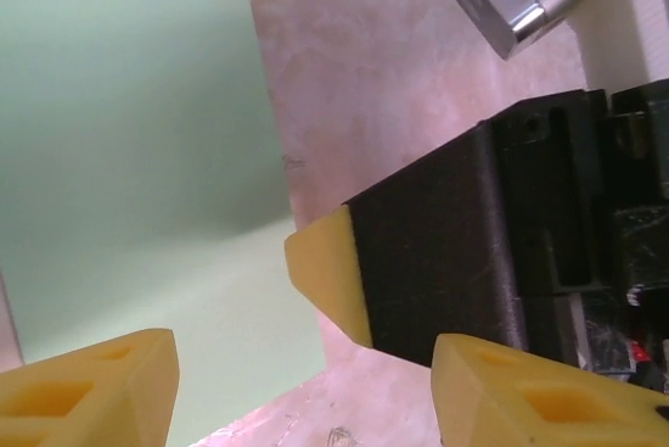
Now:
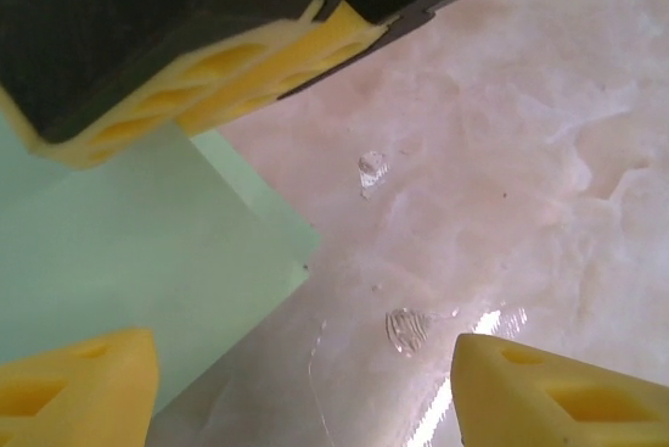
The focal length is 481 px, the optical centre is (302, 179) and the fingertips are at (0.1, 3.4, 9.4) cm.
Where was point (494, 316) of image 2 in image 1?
out of view
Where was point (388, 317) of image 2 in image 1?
[332, 431]
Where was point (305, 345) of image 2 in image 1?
[275, 436]
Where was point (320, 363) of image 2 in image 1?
out of view
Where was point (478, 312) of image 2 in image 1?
out of view
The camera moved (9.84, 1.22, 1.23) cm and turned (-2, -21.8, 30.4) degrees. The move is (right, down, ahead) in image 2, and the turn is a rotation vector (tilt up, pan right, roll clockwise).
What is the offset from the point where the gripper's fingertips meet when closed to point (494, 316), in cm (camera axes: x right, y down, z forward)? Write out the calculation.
Same point in image 1: out of view, so can't triangulate
Estimated depth ≈ 16.0 cm
Right of the camera = (x - centre x) * depth / focal length = (494 - 302) * 16.0 / 481 = 6.4 cm
Down from the camera = (y - centre y) * depth / focal length = (316 - 179) * 16.0 / 481 = 4.6 cm
Offset = (right, down, depth) - fingertips = (6.4, 4.6, 16.0) - (0.1, 3.4, 9.4) = (6.3, 1.2, 6.6) cm
Would the fingertips close on that exact spot? no
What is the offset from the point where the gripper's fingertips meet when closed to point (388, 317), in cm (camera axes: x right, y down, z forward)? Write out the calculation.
Same point in image 1: (332, 431)
Lens distortion: small
With the camera's turn undone = (332, 431) rotated by (2, 21.8, -30.4) degrees = (664, 340)
Shift in x = 664 - 388 = 276 px
Pixels from centre = 664 - 302 = 362 px
Depth = (focal length * move right - pixels from centre * move ahead) / shift = (481 * 9.84 - 362 * 1.23) / 276 = (4733.04 - 445.26) / 276 = 4287.78 / 276 = 15.5 cm
Right of the camera = (x - centre x) * depth / focal length = (388 - 302) * 15.5 / 481 = 2.8 cm
Down from the camera = (y - centre y) * depth / focal length = (317 - 179) * 15.5 / 481 = 4.4 cm
Offset = (right, down, depth) - fingertips = (2.8, 4.4, 15.5) - (0.1, 3.4, 9.4) = (2.7, 1.0, 6.1) cm
Would the fingertips close on that exact spot? no
